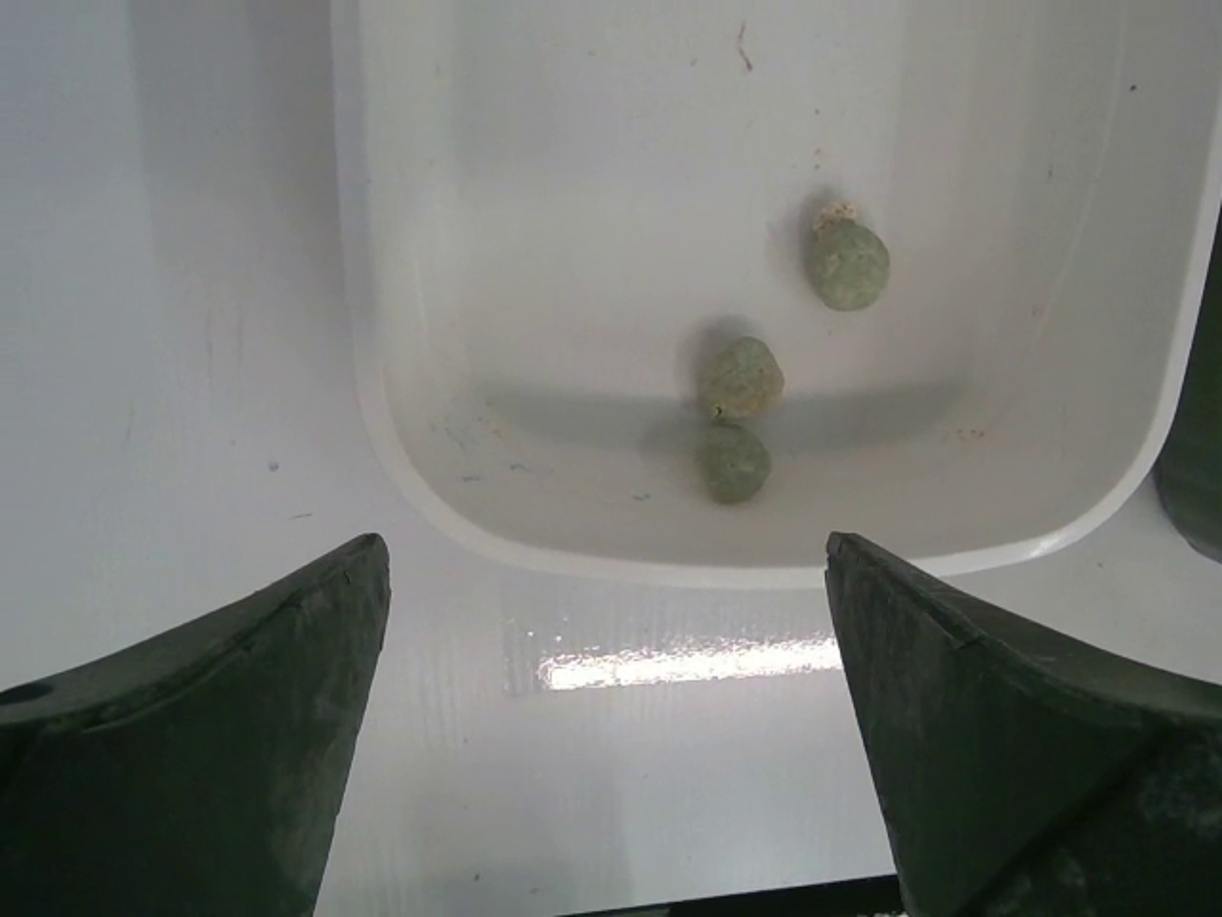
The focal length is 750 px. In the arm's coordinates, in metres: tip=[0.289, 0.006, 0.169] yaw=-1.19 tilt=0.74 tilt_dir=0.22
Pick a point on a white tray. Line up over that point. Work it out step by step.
White tray: at (583, 186)
Going straight down, the gripper lands at: (554, 452)
Error right in the image ≈ 0.013 m
Error up in the image ≈ 0.103 m
Image right, in the arm's axes = (cos(yaw), sin(yaw)) = (cos(-1.19), sin(-1.19)) = (0.372, -0.928)
Image up, in the arm's axes = (-sin(yaw), cos(yaw)) = (0.928, 0.372)
Move = error right × image right + error up × image up = 0.013 × (0.372, -0.928) + 0.103 × (0.928, 0.372) = (0.100, 0.026) m
Target = tip + move = (0.289, 0.006) + (0.100, 0.026) = (0.389, 0.032) m
Distance to move = √(0.100² + 0.026²) = 0.103 m
Already lined up (within 0.02 m)? 0.103 ≥ 0.02, so no
